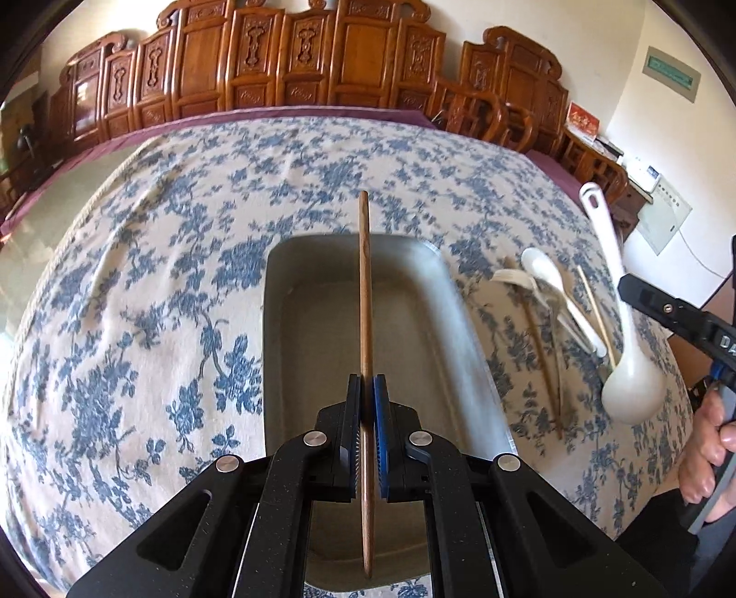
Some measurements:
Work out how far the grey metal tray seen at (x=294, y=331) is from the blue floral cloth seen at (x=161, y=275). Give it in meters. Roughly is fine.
The real-world distance between the grey metal tray seen at (x=294, y=331) and the blue floral cloth seen at (x=161, y=275) is approximately 0.15 metres.
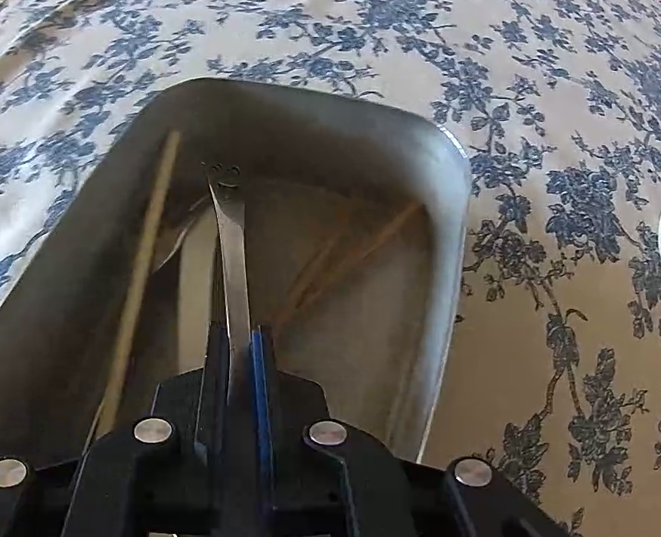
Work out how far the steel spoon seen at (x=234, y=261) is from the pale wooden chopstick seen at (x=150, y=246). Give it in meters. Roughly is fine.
The real-world distance between the steel spoon seen at (x=234, y=261) and the pale wooden chopstick seen at (x=150, y=246) is approximately 0.04 metres.
